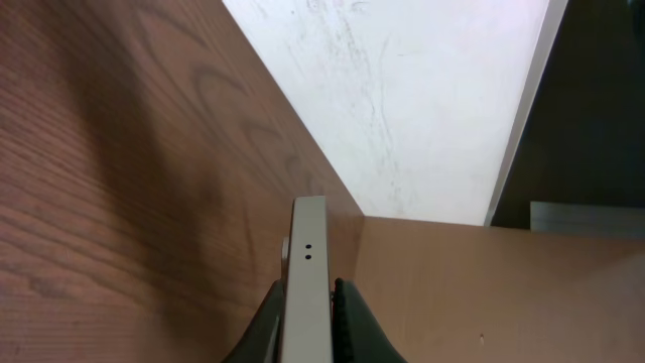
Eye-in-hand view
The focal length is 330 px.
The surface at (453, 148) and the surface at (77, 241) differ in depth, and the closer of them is the surface at (77, 241).
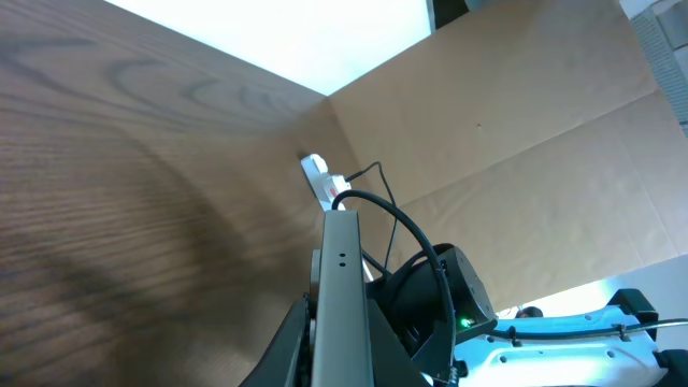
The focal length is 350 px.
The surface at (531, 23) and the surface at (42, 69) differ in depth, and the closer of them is the surface at (42, 69).
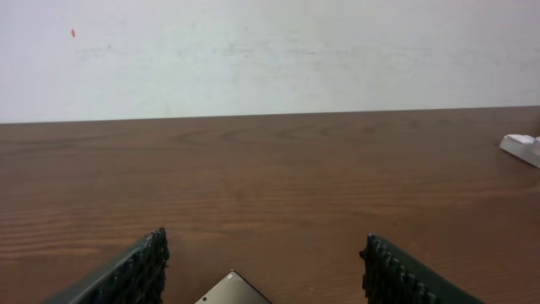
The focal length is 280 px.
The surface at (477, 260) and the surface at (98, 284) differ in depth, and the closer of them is the surface at (98, 284).
